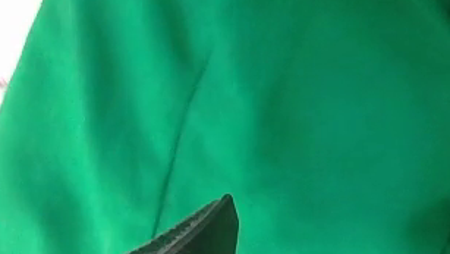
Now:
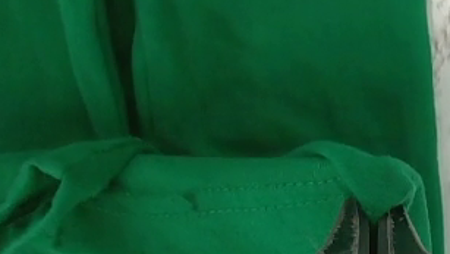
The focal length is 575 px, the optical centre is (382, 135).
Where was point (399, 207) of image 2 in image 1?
on the gripper
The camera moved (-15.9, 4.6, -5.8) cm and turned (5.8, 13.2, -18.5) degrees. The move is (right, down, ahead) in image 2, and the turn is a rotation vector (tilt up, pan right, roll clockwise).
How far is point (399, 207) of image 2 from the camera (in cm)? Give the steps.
Match in image 1: it moves with the camera, so can't triangulate
Estimated depth ≈ 13.7 cm
